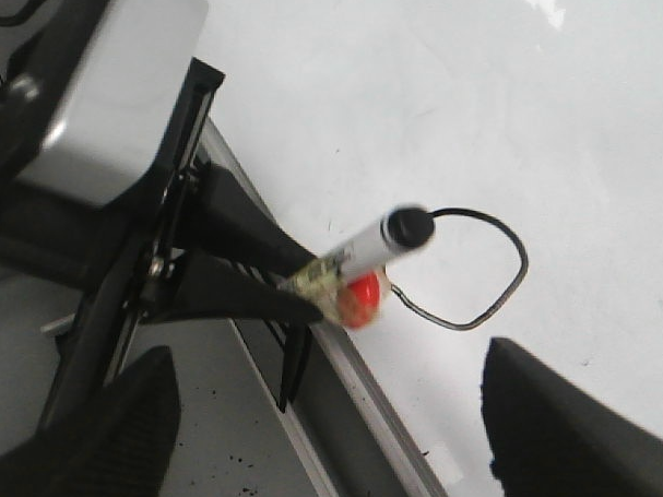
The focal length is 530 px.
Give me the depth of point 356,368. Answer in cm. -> 31.7 cm
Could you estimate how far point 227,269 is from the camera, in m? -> 0.193 m
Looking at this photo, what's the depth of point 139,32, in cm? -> 11.7 cm
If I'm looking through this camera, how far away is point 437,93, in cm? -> 27.7 cm
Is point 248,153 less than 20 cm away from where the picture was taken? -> No
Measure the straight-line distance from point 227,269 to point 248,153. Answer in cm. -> 20.4 cm
